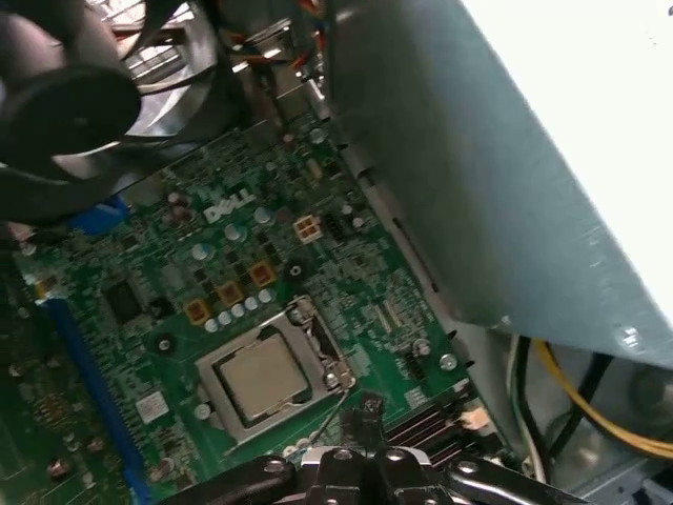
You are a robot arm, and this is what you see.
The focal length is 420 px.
[request] The spot at (355, 99) further away than the spot at (67, 225)? True or false?
[reply] False.
[request] Tell me how far into the scene the spot at (143, 133) sits, measured from the camera. Tell me briefly.
[reply] The spot at (143, 133) sits about 15.2 centimeters away.
[request] Measure how far the spot at (297, 376) and the spot at (67, 225) are from each other. Tell me briefly.
[reply] I get 13.9 centimeters.
